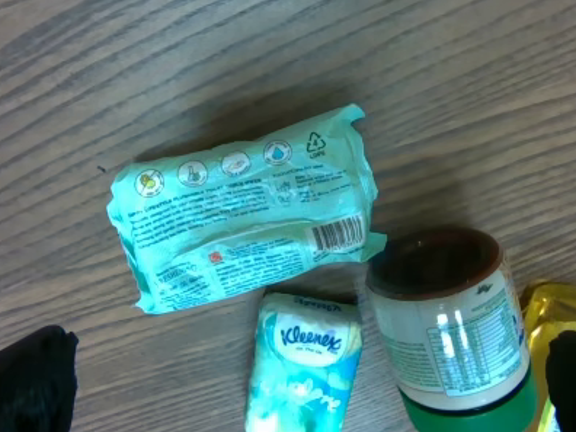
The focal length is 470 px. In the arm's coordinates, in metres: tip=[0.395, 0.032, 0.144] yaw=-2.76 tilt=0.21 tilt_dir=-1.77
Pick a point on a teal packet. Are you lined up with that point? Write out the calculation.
Teal packet: at (243, 226)
Going straight down, the gripper lands at: (292, 187)
Offset right in the picture ≈ -0.023 m
Offset up in the picture ≈ -0.018 m
Picture right, in the arm's axes = (cos(yaw), sin(yaw)) = (cos(-2.76), sin(-2.76)) = (-0.928, -0.372)
Picture up, in the arm's axes = (-sin(yaw), cos(yaw)) = (0.372, -0.928)
Move = offset right × picture right + offset up × picture up = -0.023 × (-0.928, -0.372) + (-0.018) × (0.372, -0.928) = (0.015, 0.025) m
Goal = tip + move = (0.395, 0.032) + (0.015, 0.025) = (0.410, 0.057) m
Distance to move = √(0.015² + 0.025²) = 0.029 m
Lined up (within 0.02 m)? 0.029 ≥ 0.02, so no
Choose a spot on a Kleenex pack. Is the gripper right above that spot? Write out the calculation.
Kleenex pack: at (304, 386)
Going straight down, the gripper lands at: (292, 187)
Offset right in the picture ≈ 0.005 m
Offset up in the picture ≈ -0.102 m
Picture right, in the arm's axes = (cos(yaw), sin(yaw)) = (cos(-2.76), sin(-2.76)) = (-0.928, -0.372)
Picture up, in the arm's axes = (-sin(yaw), cos(yaw)) = (0.372, -0.928)
Move = offset right × picture right + offset up × picture up = 0.005 × (-0.928, -0.372) + (-0.102) × (0.372, -0.928) = (-0.043, 0.093) m
Goal = tip + move = (0.395, 0.032) + (-0.043, 0.093) = (0.352, 0.125) m
Distance to move = √((-0.043)² + 0.093²) = 0.102 m
Lined up (within 0.02 m)? 0.102 ≥ 0.02, so no
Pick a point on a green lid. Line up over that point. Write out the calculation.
Green lid: at (473, 421)
Going straight down, the gripper lands at: (292, 187)
Offset right in the picture ≈ 0.077 m
Offset up in the picture ≈ -0.096 m
Picture right, in the arm's axes = (cos(yaw), sin(yaw)) = (cos(-2.76), sin(-2.76)) = (-0.928, -0.372)
Picture up, in the arm's axes = (-sin(yaw), cos(yaw)) = (0.372, -0.928)
Move = offset right × picture right + offset up × picture up = 0.077 × (-0.928, -0.372) + (-0.096) × (0.372, -0.928) = (-0.107, 0.060) m
Goal = tip + move = (0.395, 0.032) + (-0.107, 0.060) = (0.288, 0.092) m
Distance to move = √((-0.107)² + 0.060²) = 0.123 m
Lined up already (within 0.02 m)? 0.123 ≥ 0.02, so no
